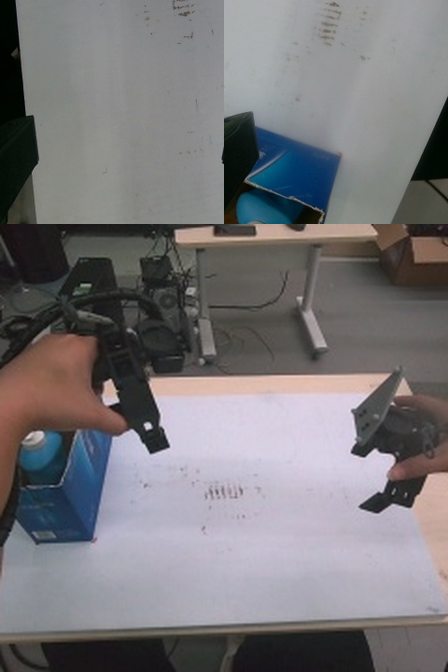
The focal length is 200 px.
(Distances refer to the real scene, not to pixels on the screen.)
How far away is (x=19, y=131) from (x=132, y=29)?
0.824 feet

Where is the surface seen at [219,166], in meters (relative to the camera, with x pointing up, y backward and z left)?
(-0.076, -0.280, -0.149)

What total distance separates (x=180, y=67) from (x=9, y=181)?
26.6 centimetres

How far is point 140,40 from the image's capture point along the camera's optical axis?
287mm

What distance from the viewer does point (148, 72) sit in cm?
28.5

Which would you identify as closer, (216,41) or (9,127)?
(9,127)

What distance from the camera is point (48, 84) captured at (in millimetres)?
284

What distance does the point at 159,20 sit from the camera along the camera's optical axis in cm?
28.9

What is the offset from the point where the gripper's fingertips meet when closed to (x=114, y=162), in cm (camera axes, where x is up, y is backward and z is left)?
(-6.4, -16.7, 0.5)

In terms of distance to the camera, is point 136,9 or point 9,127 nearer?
point 9,127

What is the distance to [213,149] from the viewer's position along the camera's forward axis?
281 millimetres

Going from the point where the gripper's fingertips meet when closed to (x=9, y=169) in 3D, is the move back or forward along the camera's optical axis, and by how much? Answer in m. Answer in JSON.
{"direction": "back", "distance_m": 0.040}

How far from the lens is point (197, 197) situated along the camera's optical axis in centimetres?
27.8

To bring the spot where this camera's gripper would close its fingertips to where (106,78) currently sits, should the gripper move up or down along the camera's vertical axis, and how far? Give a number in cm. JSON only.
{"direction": "up", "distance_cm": 5.3}

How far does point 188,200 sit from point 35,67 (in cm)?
28.0

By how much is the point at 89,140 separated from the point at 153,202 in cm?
12.1

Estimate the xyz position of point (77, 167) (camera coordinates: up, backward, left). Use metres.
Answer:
(-0.076, -0.279, 0.047)

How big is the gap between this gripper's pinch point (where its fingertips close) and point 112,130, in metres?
0.17

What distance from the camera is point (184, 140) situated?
28.1 centimetres

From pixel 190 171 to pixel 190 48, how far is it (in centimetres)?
17.3

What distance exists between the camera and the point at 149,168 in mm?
279

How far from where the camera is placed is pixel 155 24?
0.946 feet

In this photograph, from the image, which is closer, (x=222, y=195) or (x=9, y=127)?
(x=9, y=127)

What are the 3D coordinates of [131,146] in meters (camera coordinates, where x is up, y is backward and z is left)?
(-0.048, -0.281, -0.026)

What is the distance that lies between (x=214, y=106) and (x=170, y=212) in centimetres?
15.9
